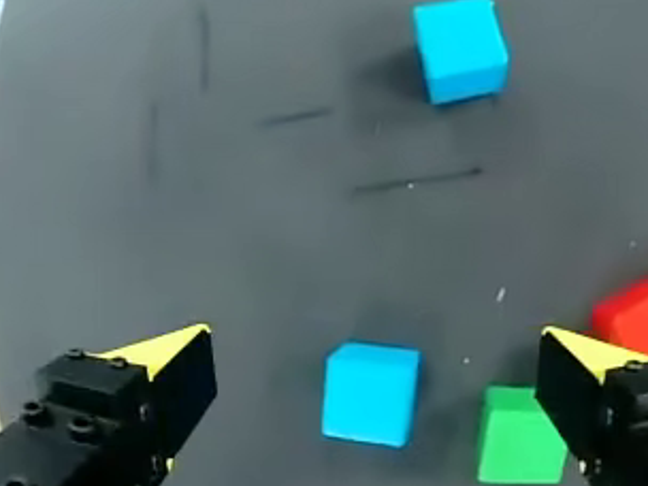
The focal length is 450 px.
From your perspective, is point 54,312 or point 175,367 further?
point 54,312

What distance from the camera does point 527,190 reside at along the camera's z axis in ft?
0.53

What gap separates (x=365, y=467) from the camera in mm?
178

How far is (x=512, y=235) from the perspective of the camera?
6.45 inches

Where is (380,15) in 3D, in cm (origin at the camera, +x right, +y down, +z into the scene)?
(2.4, -10.1, 18.1)

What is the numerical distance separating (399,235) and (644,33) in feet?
0.47

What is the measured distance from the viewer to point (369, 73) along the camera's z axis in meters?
0.18

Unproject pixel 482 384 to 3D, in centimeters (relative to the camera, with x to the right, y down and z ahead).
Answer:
(6.1, 5.9, 16.6)

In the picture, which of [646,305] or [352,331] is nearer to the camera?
[646,305]

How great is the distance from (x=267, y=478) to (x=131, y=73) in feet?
0.72

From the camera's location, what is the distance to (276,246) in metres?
0.19

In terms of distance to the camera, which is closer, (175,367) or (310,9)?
(175,367)

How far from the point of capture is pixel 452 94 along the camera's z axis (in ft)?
0.53

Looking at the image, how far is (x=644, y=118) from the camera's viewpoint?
0.15 m

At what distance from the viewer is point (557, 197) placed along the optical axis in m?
0.16

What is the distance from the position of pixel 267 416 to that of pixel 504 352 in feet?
0.34

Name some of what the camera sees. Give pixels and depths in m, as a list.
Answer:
- green cube (523, 435): 0.134 m

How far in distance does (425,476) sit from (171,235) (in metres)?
0.16
